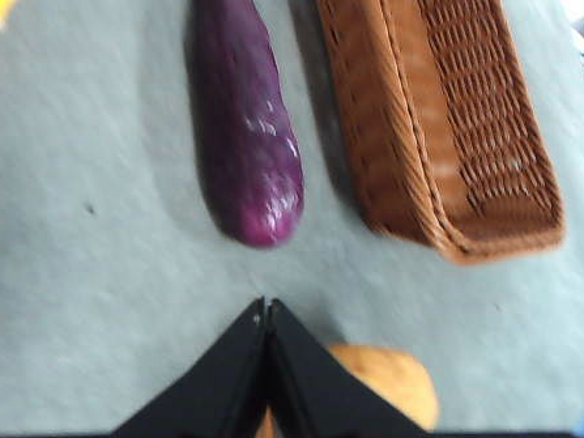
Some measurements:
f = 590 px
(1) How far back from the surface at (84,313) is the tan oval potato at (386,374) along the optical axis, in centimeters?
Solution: 3.5 centimetres more distance.
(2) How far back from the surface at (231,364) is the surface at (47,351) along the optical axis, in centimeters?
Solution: 11.0 centimetres more distance.
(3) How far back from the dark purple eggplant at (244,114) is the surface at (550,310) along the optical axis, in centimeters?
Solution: 28.0 centimetres more distance.
